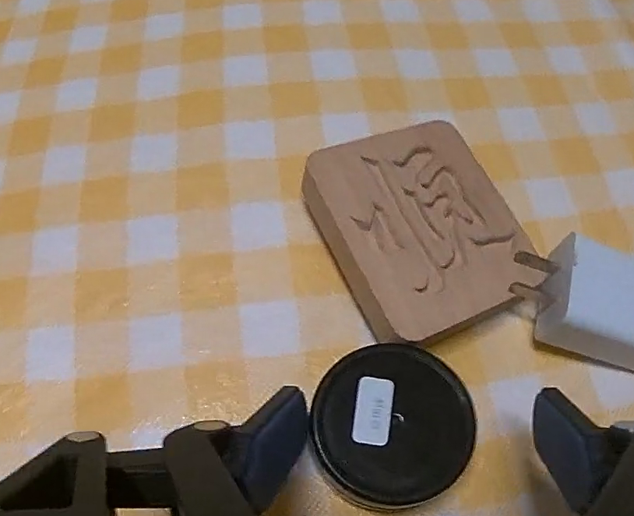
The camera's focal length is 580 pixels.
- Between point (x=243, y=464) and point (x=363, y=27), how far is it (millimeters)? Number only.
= 224
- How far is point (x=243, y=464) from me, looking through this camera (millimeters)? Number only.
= 105
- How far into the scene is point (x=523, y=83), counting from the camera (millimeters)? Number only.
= 255
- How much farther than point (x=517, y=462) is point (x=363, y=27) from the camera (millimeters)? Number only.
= 94
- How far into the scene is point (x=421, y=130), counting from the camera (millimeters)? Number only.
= 214
